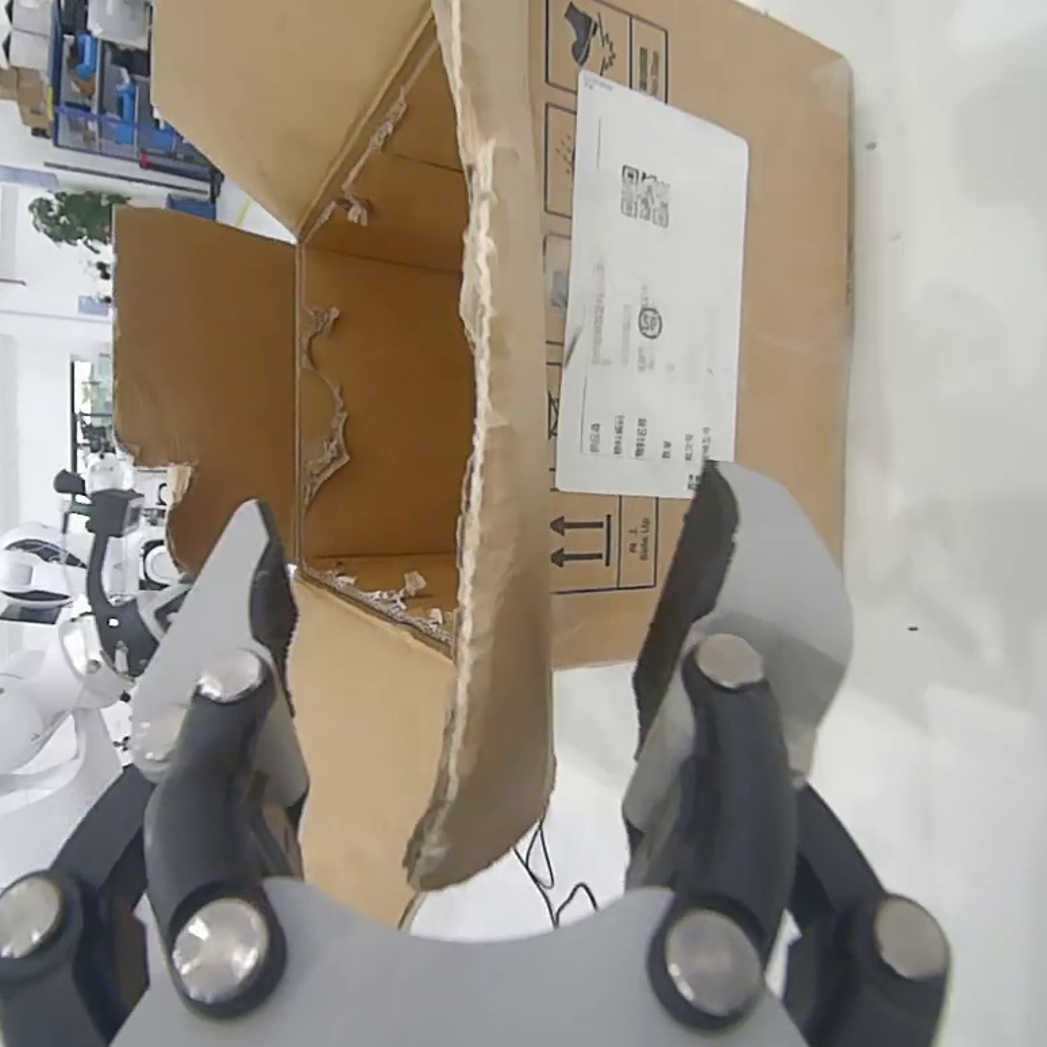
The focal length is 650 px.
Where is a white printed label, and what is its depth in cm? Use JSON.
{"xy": [659, 181], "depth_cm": 20.5}
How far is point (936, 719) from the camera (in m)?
0.23
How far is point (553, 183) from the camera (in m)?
0.19
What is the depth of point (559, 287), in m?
0.19
